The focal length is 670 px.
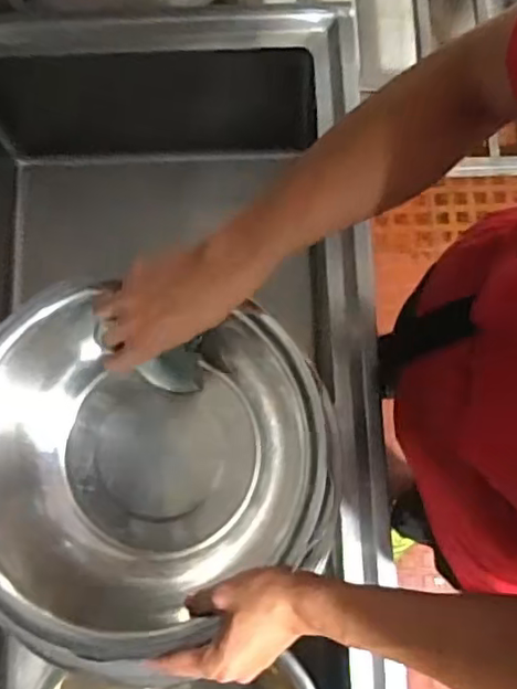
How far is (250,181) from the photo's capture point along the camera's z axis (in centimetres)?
118.8

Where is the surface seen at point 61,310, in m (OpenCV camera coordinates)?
(-0.179, -0.031, 0.626)

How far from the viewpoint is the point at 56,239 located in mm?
1240

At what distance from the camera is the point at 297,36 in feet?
2.971

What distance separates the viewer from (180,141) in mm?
1126

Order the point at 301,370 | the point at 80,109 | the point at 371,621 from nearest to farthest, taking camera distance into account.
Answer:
1. the point at 371,621
2. the point at 301,370
3. the point at 80,109

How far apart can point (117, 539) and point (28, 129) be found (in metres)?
0.712

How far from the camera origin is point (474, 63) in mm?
458

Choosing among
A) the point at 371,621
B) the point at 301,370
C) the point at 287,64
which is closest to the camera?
the point at 371,621

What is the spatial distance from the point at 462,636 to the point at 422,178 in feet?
1.111

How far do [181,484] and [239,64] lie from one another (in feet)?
1.921

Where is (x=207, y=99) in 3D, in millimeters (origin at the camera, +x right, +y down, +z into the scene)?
(-73, -366, 1010)

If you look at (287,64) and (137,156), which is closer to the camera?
(287,64)

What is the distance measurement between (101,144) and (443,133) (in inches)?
30.37

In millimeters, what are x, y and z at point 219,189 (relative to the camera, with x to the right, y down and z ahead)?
(-66, -277, 1200)

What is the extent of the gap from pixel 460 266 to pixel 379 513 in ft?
1.215

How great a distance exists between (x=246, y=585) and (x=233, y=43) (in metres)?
0.708

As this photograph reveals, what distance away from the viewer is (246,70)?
94.4cm

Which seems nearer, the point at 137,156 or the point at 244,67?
the point at 244,67

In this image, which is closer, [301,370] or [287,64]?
[301,370]

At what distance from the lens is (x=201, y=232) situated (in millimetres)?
1254

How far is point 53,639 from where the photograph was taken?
577 millimetres

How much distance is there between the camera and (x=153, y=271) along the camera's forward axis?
0.559 metres
